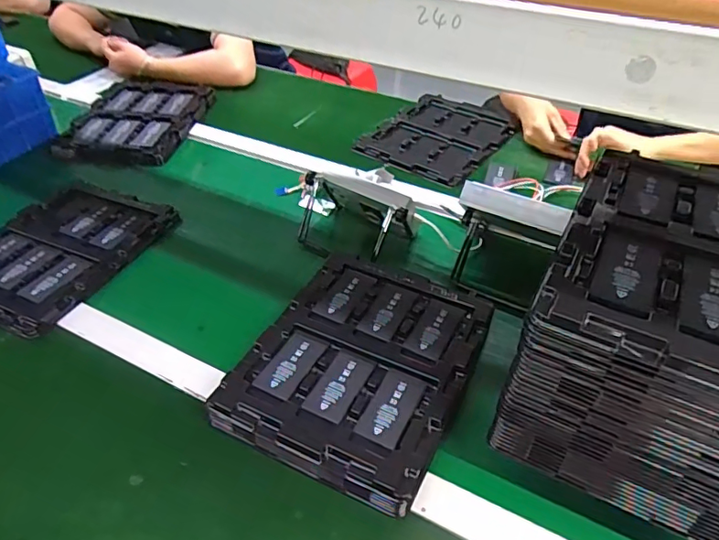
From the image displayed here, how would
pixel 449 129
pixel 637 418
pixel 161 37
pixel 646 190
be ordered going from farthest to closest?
pixel 161 37, pixel 449 129, pixel 646 190, pixel 637 418

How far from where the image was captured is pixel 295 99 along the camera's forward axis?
1.127 metres

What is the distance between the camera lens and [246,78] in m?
1.162

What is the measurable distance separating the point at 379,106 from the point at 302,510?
823 mm

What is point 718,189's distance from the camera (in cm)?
49.2

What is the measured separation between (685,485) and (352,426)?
27.5 cm

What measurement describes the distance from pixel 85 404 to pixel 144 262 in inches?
9.71

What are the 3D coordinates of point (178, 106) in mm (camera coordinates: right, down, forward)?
(-358, -324, 1060)

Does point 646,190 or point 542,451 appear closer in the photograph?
point 542,451

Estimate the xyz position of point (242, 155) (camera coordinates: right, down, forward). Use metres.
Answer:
(-0.210, -0.206, 0.961)

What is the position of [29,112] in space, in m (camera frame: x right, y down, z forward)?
(-0.578, -0.277, 0.937)

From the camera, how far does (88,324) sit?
25.66 inches

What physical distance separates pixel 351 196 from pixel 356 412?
36.5 centimetres

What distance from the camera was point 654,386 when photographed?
0.352 m

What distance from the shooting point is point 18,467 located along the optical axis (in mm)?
503

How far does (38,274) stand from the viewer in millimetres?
714

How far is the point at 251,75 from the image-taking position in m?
1.182

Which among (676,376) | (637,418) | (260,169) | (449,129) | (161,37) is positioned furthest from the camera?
(161,37)

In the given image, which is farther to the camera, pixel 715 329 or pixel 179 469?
pixel 179 469

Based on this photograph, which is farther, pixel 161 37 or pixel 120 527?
pixel 161 37

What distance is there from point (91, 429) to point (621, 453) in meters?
0.484

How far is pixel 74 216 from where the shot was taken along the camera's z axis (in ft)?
2.608

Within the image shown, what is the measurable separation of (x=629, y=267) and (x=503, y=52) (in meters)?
0.230
